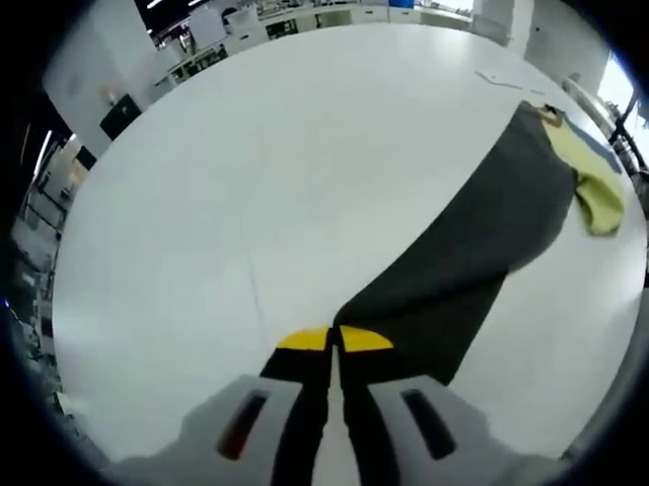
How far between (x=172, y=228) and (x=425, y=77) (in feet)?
1.36

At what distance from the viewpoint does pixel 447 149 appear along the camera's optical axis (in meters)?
0.17

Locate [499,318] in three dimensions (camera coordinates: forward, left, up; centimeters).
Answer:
(11.9, -12.9, -6.3)

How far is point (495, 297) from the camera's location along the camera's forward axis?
0.12m

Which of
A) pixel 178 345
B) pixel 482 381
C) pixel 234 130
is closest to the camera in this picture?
pixel 482 381

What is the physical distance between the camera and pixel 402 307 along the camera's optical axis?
130 mm

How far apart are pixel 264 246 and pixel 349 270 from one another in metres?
0.07

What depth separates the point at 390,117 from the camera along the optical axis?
0.20 m

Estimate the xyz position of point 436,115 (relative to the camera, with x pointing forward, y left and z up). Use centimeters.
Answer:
(19.8, -12.1, 14.2)

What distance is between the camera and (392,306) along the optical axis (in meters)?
0.13

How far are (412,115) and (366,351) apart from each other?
0.23 meters

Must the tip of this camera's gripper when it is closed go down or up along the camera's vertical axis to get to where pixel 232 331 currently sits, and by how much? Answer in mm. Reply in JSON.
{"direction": "down", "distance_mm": 27}

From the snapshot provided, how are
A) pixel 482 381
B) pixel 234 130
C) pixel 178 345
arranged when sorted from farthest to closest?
1. pixel 234 130
2. pixel 178 345
3. pixel 482 381

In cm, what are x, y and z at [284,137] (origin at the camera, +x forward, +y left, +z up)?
(20.9, 5.2, 10.9)

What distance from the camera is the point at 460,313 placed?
0.12 m

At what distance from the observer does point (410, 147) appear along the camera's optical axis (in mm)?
181

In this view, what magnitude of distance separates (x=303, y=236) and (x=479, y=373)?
173 millimetres

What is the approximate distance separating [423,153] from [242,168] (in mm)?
181

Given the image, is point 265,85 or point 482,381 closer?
point 482,381

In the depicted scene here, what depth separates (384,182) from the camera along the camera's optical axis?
169mm

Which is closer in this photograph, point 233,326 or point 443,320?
point 443,320

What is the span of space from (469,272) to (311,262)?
0.11 metres

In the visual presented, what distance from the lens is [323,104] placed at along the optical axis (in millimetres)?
225

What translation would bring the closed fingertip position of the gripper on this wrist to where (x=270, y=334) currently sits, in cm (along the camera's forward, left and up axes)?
(2.0, 4.5, -2.3)

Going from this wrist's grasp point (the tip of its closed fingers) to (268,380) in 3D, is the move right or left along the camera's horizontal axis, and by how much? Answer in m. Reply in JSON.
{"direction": "left", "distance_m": 0.021}

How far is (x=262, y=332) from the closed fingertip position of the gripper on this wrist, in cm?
6.1

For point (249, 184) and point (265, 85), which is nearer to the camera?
point (249, 184)
